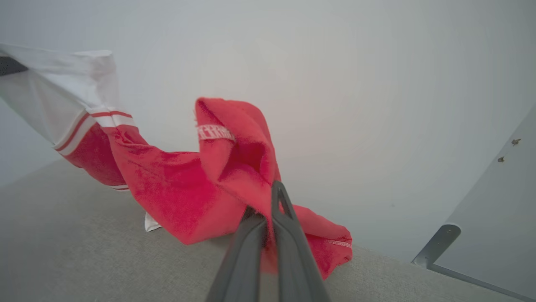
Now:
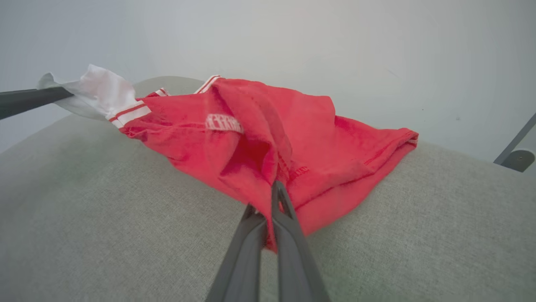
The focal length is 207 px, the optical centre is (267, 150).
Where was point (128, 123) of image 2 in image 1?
moved
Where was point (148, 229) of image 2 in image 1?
out of view
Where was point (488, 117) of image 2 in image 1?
[402, 204]
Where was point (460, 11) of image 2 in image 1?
[368, 123]
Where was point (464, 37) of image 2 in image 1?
[373, 142]
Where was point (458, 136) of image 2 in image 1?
[380, 218]
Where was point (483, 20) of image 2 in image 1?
[388, 131]
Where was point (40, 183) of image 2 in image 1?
out of view
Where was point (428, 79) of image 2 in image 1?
[348, 173]
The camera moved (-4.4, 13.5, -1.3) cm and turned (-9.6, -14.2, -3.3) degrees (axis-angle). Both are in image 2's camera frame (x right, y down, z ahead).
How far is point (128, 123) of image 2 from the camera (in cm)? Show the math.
Match in image 1: it moved, so can't triangulate
Depth ≈ 21.7 cm
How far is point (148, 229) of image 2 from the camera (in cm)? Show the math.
Match in image 1: out of view, so can't triangulate
Depth ≈ 20.6 cm
